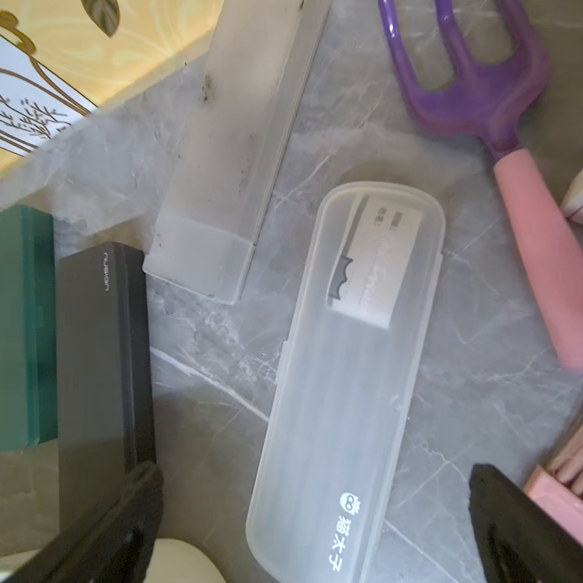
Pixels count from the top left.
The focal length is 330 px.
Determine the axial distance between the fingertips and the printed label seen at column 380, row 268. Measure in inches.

About 4.8 in

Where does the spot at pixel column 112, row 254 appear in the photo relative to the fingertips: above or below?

Above

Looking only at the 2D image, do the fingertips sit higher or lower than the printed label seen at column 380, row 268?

Lower

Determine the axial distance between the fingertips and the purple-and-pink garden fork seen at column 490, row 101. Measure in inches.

About 5.6 in

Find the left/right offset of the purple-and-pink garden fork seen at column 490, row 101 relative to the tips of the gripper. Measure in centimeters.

Right: 10.0 cm

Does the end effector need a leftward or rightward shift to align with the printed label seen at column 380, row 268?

Right

